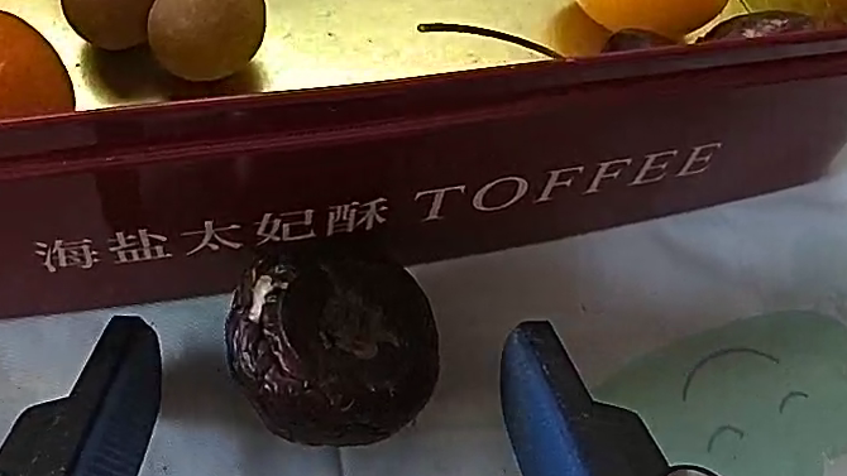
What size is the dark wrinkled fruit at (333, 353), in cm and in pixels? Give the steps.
Physical size ~ 3.1 cm
Endpoints: (318, 246), (347, 448)
Size in the image = sqrt((347 - 318)**2 + (448 - 246)**2) = 204 px
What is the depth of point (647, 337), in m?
0.134
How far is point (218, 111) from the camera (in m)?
0.099
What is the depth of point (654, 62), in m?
0.110
